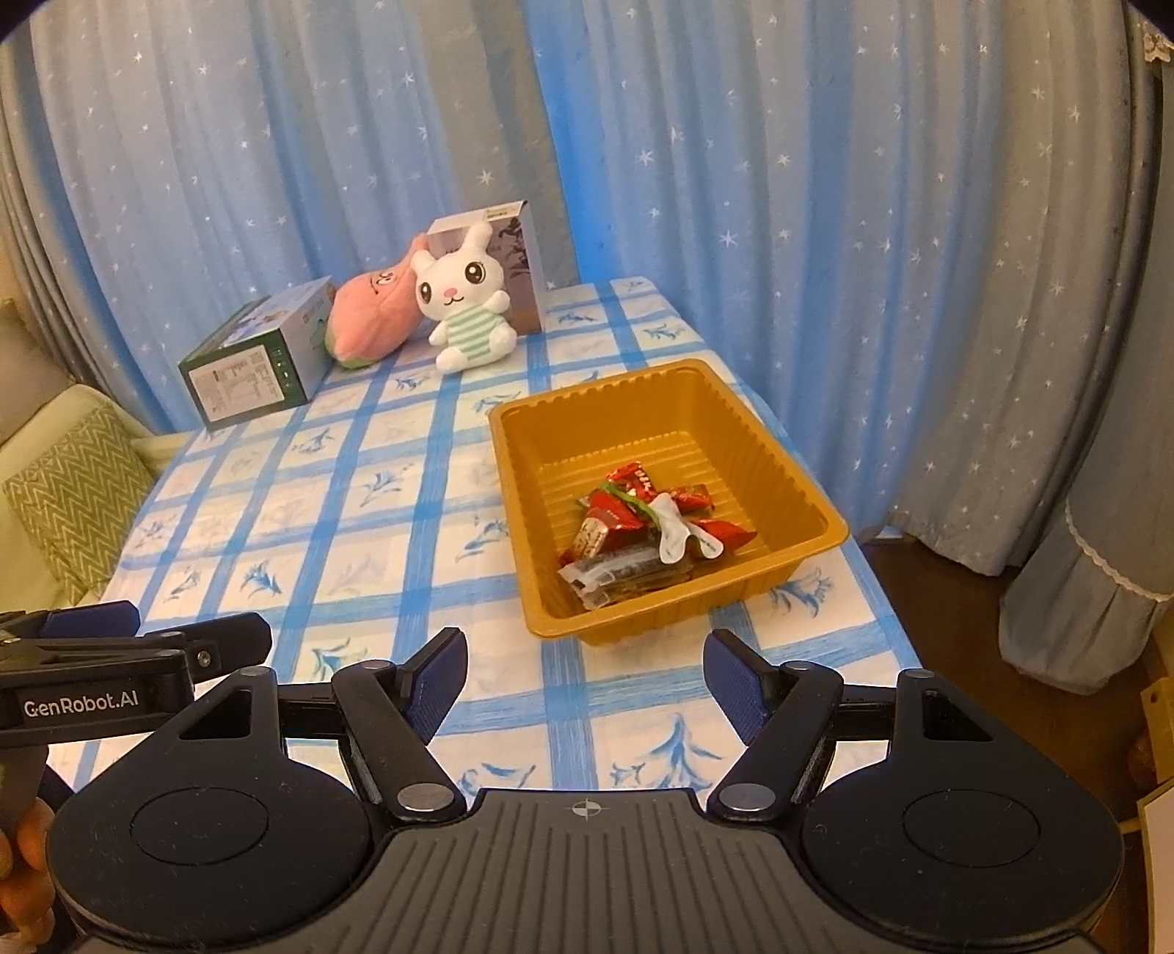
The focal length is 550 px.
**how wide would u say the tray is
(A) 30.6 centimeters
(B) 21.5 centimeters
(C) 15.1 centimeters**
B

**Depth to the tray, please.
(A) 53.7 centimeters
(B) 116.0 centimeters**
A

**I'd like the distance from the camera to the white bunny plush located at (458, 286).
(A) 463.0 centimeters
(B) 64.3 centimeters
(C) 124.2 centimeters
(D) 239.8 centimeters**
B

